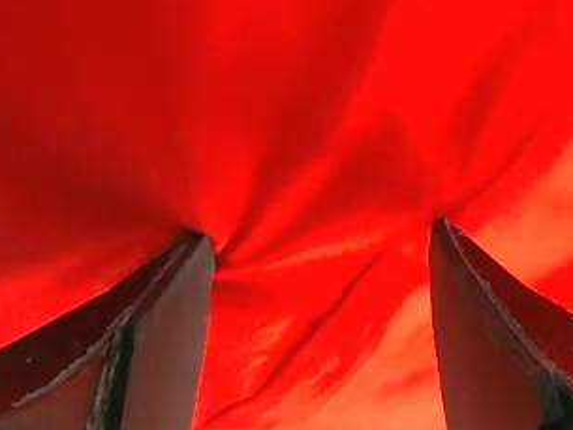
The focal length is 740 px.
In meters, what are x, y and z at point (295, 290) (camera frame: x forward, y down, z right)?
(0.165, 0.016, 0.002)

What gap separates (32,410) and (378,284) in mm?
114

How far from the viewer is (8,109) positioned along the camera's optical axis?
117mm

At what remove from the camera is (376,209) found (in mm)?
150

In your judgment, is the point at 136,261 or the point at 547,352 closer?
the point at 547,352

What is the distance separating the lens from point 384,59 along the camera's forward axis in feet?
0.410

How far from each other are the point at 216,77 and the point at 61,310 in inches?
2.44

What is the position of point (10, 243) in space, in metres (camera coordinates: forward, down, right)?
(0.136, 0.005, -0.050)

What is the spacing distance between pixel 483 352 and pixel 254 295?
0.244ft

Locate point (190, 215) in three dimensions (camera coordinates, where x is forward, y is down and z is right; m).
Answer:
(0.142, 0.000, -0.018)

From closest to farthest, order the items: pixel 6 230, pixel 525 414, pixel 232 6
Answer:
pixel 525 414 < pixel 232 6 < pixel 6 230

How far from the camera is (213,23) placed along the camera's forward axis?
0.114m

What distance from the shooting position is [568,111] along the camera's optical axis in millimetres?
141

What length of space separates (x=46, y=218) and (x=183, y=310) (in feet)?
0.108

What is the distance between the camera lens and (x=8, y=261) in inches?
5.46

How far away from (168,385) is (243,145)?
4.4 centimetres

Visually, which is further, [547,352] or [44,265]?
[44,265]

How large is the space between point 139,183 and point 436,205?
0.062 meters

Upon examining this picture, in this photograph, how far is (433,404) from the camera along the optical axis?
0.728ft

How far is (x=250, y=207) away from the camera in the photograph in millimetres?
143

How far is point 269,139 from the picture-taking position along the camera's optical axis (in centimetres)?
13.3

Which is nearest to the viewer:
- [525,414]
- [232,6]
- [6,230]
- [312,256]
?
[525,414]

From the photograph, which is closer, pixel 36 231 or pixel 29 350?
pixel 29 350
